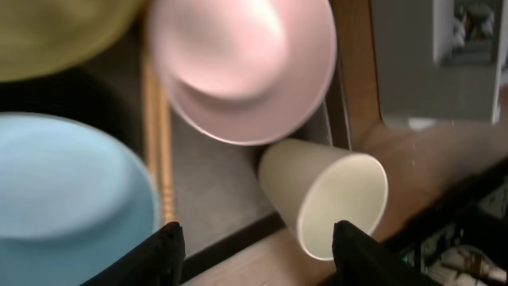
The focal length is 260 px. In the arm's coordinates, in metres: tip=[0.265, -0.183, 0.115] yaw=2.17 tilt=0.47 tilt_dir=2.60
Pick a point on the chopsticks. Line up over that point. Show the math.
Chopsticks: pixel (155, 143)
Where the gripper would land: (188, 148)
Gap right in the picture ≈ -0.024 m
Gap up in the picture ≈ 0.007 m
Picture right, in the arm's axes = (cos(yaw), sin(yaw)) = (cos(2.17), sin(2.17)) = (-0.564, 0.826)
Picture up, in the arm's axes = (-sin(yaw), cos(yaw)) = (-0.826, -0.564)
Move = gap right × picture right + gap up × picture up = -0.024 × (-0.564, 0.826) + 0.007 × (-0.826, -0.564) = (0.008, -0.024) m
Goal = tip + move = (0.265, -0.183) + (0.008, -0.024) = (0.273, -0.207) m
Length of the move = √(0.008² + (-0.024)²) = 0.025 m
Lined up before moving (within 0.02 m)? 0.025 ≥ 0.02, so no
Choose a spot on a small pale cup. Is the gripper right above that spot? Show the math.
Small pale cup: pixel (325, 198)
Where the gripper would land: (188, 148)
Gap right in the picture ≈ 0.098 m
Gap up in the picture ≈ -0.039 m
Picture right, in the arm's axes = (cos(yaw), sin(yaw)) = (cos(2.17), sin(2.17)) = (-0.564, 0.826)
Picture up, in the arm's axes = (-sin(yaw), cos(yaw)) = (-0.826, -0.564)
Move = gap right × picture right + gap up × picture up = 0.098 × (-0.564, 0.826) + (-0.039) × (-0.826, -0.564) = (-0.023, 0.103) m
Goal = tip + move = (0.265, -0.183) + (-0.023, 0.103) = (0.242, -0.080) m
Length of the move = √((-0.023)² + 0.103²) = 0.106 m
Lined up (within 0.02 m)? 0.106 ≥ 0.02, so no
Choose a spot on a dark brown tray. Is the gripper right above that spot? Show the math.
Dark brown tray: pixel (205, 191)
Where the gripper would land: (188, 148)
Gap right in the picture ≈ 0.012 m
Gap up in the picture ≈ -0.039 m
Picture right, in the arm's axes = (cos(yaw), sin(yaw)) = (cos(2.17), sin(2.17)) = (-0.564, 0.826)
Picture up, in the arm's axes = (-sin(yaw), cos(yaw)) = (-0.826, -0.564)
Move = gap right × picture right + gap up × picture up = 0.012 × (-0.564, 0.826) + (-0.039) × (-0.826, -0.564) = (0.025, 0.032) m
Goal = tip + move = (0.265, -0.183) + (0.025, 0.032) = (0.290, -0.151) m
Length of the move = √(0.025² + 0.032²) = 0.041 m
Lined up (within 0.02 m)? 0.041 ≥ 0.02, so no
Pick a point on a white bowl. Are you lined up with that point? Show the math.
White bowl: pixel (241, 64)
Where the gripper would land: (188, 148)
Gap right in the picture ≈ 0.043 m
Gap up in the picture ≈ 0.064 m
Picture right, in the arm's axes = (cos(yaw), sin(yaw)) = (cos(2.17), sin(2.17)) = (-0.564, 0.826)
Picture up, in the arm's axes = (-sin(yaw), cos(yaw)) = (-0.826, -0.564)
Move = gap right × picture right + gap up × picture up = 0.043 × (-0.564, 0.826) + 0.064 × (-0.826, -0.564) = (-0.077, -0.001) m
Goal = tip + move = (0.265, -0.183) + (-0.077, -0.001) = (0.188, -0.184) m
Length of the move = √((-0.077)² + (-0.001)²) = 0.077 m
Lined up (within 0.02 m)? 0.077 ≥ 0.02, so no
